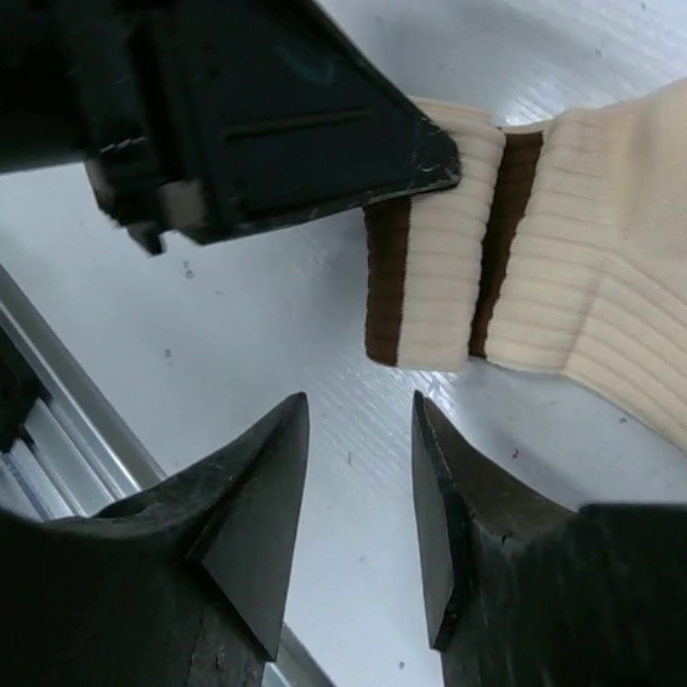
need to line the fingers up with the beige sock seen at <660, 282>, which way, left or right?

Right, as far as I can tell.

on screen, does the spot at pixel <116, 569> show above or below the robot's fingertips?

In the image, the spot at pixel <116, 569> is below the robot's fingertips.

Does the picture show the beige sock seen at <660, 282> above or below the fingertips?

In the picture, the beige sock seen at <660, 282> is above the fingertips.

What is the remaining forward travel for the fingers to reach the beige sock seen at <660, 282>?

4.2 centimeters or so.

